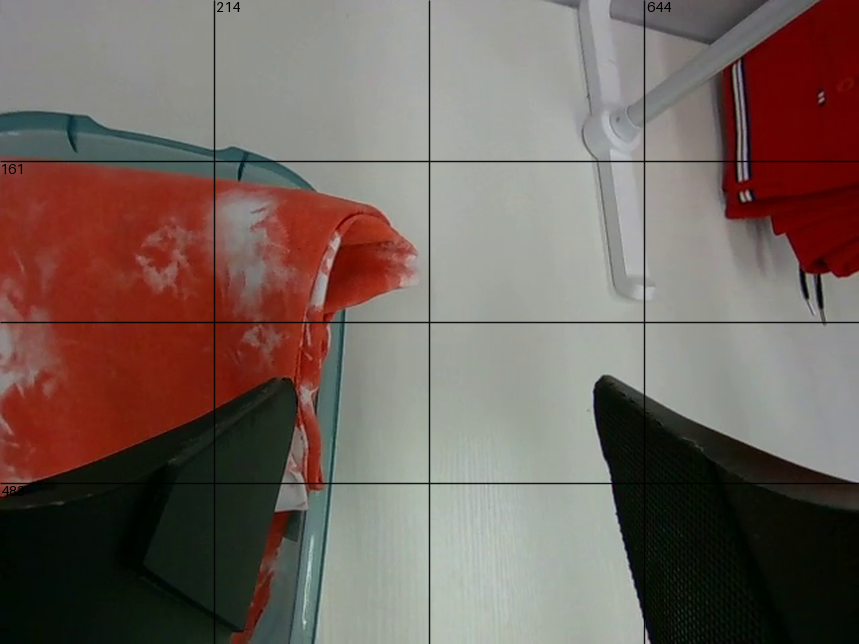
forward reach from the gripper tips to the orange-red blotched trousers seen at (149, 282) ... 10.6 cm
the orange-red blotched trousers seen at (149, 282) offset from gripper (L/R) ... left 15.0 cm
